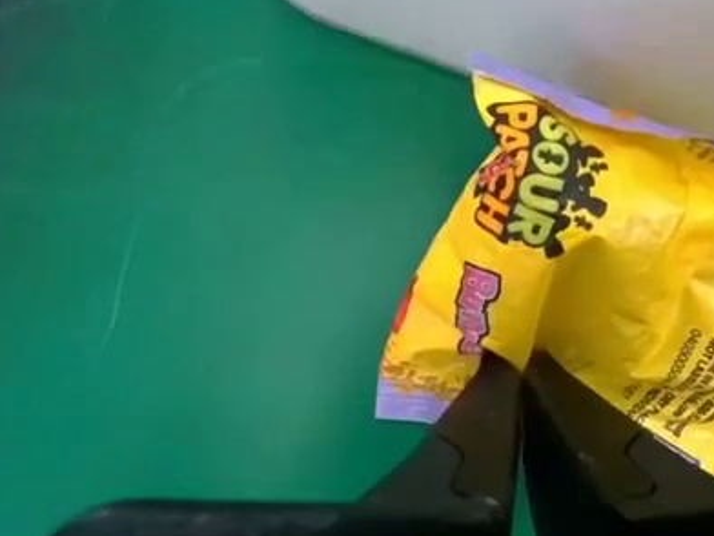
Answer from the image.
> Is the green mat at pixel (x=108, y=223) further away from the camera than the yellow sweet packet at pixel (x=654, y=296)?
Yep.
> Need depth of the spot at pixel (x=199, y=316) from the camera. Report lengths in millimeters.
111 millimeters.
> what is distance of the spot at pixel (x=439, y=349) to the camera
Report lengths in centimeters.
9 centimeters.
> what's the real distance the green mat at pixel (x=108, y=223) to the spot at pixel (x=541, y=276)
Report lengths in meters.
0.08 meters.
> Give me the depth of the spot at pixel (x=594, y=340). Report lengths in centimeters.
9 centimeters.
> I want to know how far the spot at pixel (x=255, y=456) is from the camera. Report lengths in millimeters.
104 millimeters.
